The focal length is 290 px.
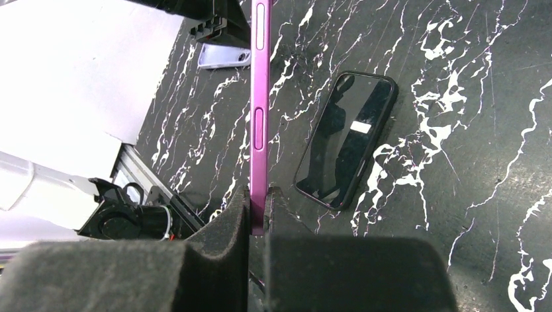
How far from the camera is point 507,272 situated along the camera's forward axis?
21.1 centimetres

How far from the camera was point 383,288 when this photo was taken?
0.030 metres

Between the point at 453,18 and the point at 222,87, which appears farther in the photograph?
the point at 222,87

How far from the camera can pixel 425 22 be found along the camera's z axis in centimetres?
29.1

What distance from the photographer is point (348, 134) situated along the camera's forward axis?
0.308 m

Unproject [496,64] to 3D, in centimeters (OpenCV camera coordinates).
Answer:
(18.9, -7.8, 24.4)

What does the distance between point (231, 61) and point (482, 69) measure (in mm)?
363

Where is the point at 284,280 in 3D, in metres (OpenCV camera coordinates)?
(0.001, 0.014, 0.031)

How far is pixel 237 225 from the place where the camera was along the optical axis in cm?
9.1

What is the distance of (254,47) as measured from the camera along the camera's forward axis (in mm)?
114

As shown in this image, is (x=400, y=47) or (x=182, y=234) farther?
(x=182, y=234)

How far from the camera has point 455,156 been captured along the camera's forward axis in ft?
0.817

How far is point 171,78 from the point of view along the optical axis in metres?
0.636

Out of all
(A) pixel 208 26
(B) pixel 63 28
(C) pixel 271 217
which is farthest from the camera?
(B) pixel 63 28

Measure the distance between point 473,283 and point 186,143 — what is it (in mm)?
470

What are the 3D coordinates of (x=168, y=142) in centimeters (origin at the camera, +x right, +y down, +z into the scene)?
(-22.0, -2.8, 58.6)

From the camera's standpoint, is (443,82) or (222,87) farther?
(222,87)

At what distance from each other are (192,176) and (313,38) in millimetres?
299

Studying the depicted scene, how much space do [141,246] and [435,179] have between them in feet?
0.896

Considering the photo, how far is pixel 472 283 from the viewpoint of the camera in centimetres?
22.2

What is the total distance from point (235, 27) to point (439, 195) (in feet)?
1.086

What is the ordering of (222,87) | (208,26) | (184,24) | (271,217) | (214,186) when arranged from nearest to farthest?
(271,217)
(208,26)
(214,186)
(222,87)
(184,24)

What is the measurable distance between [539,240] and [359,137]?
16.2 centimetres
